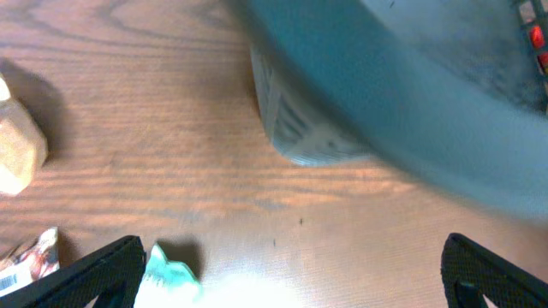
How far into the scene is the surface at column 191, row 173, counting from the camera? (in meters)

Approx. 0.304 m

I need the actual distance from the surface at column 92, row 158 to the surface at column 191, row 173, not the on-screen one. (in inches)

Approx. 4.1 in

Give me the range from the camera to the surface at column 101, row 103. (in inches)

Approx. 11.9 in

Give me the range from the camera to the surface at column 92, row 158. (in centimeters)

Approx. 29.1 cm

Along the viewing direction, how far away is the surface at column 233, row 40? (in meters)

Approx. 0.340 m

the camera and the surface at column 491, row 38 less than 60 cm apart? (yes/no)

Yes

